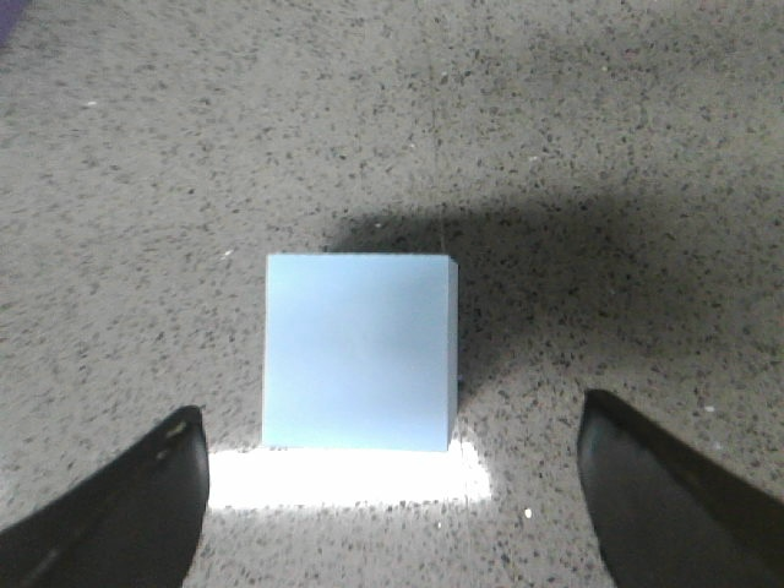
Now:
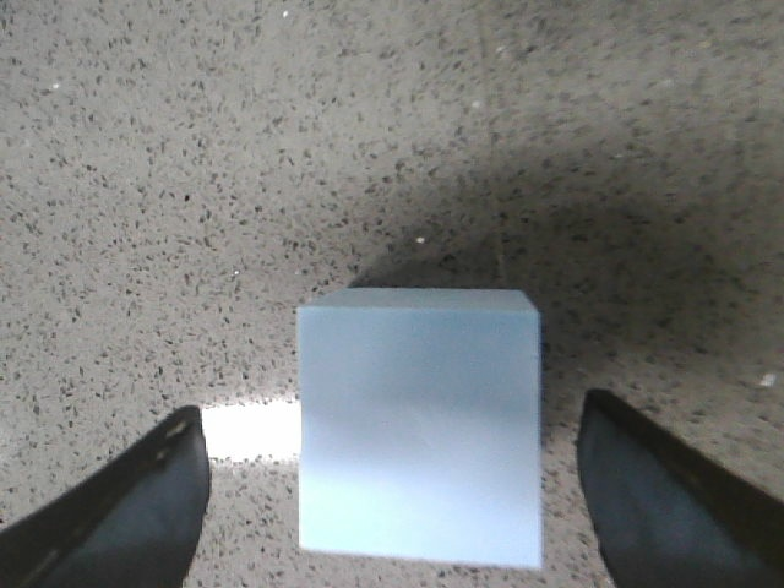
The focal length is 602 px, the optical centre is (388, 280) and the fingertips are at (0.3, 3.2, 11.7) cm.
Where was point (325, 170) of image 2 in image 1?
[303, 169]
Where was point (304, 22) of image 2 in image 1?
[291, 53]
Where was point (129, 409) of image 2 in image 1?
[133, 368]
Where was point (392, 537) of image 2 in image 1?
[331, 431]
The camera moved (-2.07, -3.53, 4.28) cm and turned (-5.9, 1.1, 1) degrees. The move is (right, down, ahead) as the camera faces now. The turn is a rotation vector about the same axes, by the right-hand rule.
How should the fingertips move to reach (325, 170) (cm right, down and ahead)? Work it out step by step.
Match in image 1: (303, 169)
Lens distortion: small
With the camera's turn undone = (303, 169) rotated by (5.9, -1.1, -1) degrees = (286, 105)
Shift in y = 105 - 170 = -65 px
Pixels from centre = 105 - 280 = -175 px
Depth = (focal length * move down - pixels from centre * move ahead) / shift = (602 * (-3.53) - (-175) * 4.28) / (-65) = (-2125.06 - (-749)) / (-65) = -1376.06 / (-65) = 21.2 cm
Right of the camera = (x - centre x) * depth / focal length = (325 - 388) * 21.2 / 602 = -2.2 cm
Down from the camera = (y - centre y) * depth / focal length = (170 - 280) * 21.2 / 602 = -3.9 cm
Offset = (right, down, depth) - fingertips = (-2.2, -3.9, 21.2) - (0.3, 3.2, 11.7) = (-2.5, -7.1, 9.5) cm
Between the fingers? no
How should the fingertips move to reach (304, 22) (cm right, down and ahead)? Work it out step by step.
Match in image 1: (291, 53)
Lens distortion: small
With the camera's turn undone = (291, 53) rotated by (5.9, -1.1, -1) degrees = (270, -20)
Shift in y = -20 - 22 = -42 px
Pixels from centre = -20 - 280 = -300 px
Depth = (focal length * move down - pixels from centre * move ahead) / shift = (602 * (-3.53) - (-300) * 4.28) / (-42) = (-2125.06 - (-1284)) / (-42) = -841.06 / (-42) = 20.0 cm
Right of the camera = (x - centre x) * depth / focal length = (304 - 388) * 20.0 / 602 = -2.8 cm
Down from the camera = (y - centre y) * depth / focal length = (22 - 280) * 20.0 / 602 = -8.6 cm
Offset = (right, down, depth) - fingertips = (-2.8, -8.6, 20.0) - (0.3, 3.2, 11.7) = (-3.1, -11.8, 8.3) cm
Between the fingers? no
